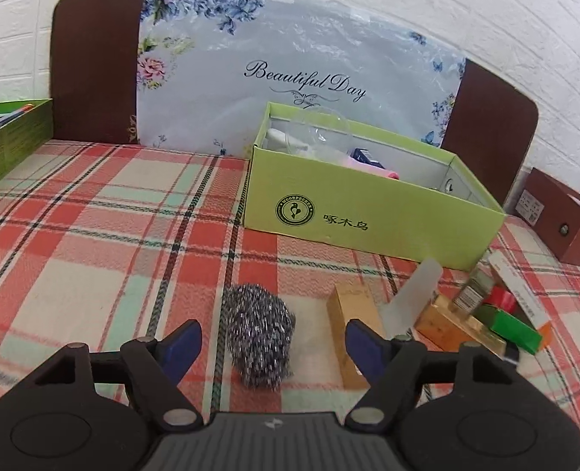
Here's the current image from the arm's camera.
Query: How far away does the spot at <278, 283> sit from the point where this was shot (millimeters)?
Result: 263
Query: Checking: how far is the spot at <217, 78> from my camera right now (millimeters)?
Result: 393
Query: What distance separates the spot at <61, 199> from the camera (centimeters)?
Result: 28.2
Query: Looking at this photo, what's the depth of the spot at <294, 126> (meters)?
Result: 0.393
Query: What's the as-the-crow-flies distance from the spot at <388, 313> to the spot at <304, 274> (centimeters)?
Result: 8.1
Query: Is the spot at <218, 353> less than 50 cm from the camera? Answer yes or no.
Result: yes
